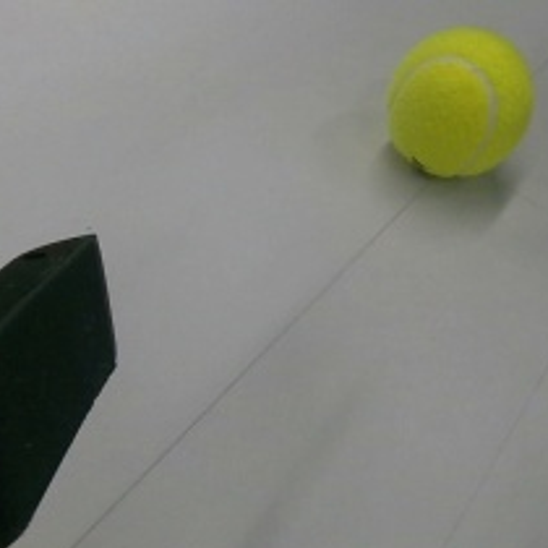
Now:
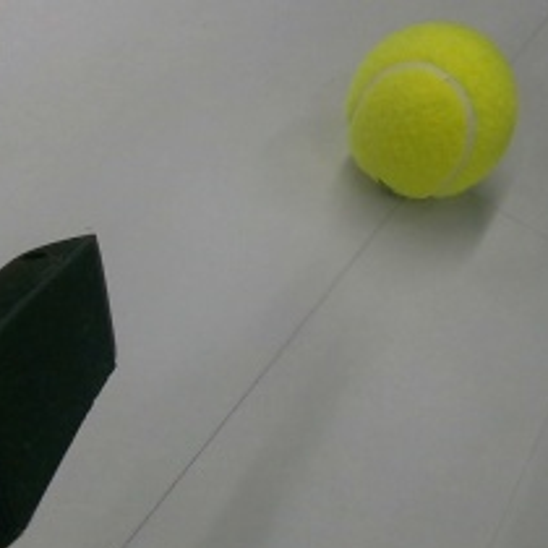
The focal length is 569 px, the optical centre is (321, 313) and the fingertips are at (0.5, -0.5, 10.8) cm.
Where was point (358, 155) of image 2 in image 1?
[396, 136]
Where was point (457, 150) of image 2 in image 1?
[480, 129]
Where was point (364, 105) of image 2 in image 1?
[403, 92]
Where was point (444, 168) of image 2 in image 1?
[469, 146]
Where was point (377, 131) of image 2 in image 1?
[412, 113]
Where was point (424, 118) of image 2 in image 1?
[453, 101]
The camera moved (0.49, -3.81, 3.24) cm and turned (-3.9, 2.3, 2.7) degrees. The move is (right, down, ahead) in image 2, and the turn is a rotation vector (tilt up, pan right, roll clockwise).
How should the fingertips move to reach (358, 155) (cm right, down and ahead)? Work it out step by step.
In image 1: (396, 136)
Lens distortion: small
Without the rotation = (396, 136) rotated by (3.9, -2.3, -2.7) degrees = (365, 91)
Shift in y = 91 − 155 = -64 px
Pixels from centre = 91 − 313 = -222 px
Depth = (focal length × move down − pixels from centre × move ahead) / shift = (569 × (-3.81) − (-222) × 3.24) / (-64) = (-2167.89 − (-719.28)) / (-64) = -1448.61 / (-64) = 22.6 cm
Right of the camera = (x − centre x) × depth / focal length = (358 − 321) × 22.6 / 569 = 1.5 cm
Down from the camera = (y − centre y) × depth / focal length = (155 − 313) × 22.6 / 569 = -6.3 cm
Offset = (right, down, depth) − fingertips = (1.5, -6.3, 22.6) − (0.5, -0.5, 10.8) = (1.0, -5.8, 11.8) cm
Between the fingers? no
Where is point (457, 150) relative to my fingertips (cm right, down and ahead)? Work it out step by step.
In image 1: (480, 129)
Lens distortion: small
Without the rotation = (480, 129) rotated by (3.9, -2.3, -2.7) degrees = (449, 80)
Shift in y = 80 − 150 = -70 px
Pixels from centre = 80 − 313 = -233 px
Depth = (focal length × move down − pixels from centre × move ahead) / shift = (569 × (-3.81) − (-233) × 3.24) / (-70) = (-2167.89 − (-754.92)) / (-70) = -1412.97 / (-70) = 20.2 cm
Right of the camera = (x − centre x) × depth / focal length = (457 − 321) × 20.2 / 569 = 4.8 cm
Down from the camera = (y − centre y) × depth / focal length = (150 − 313) × 20.2 / 569 = -5.8 cm
Offset = (right, down, depth) − fingertips = (4.8, -5.8, 20.2) − (0.5, -0.5, 10.8) = (4.3, -5.3, 9.4) cm
Between the fingers? no
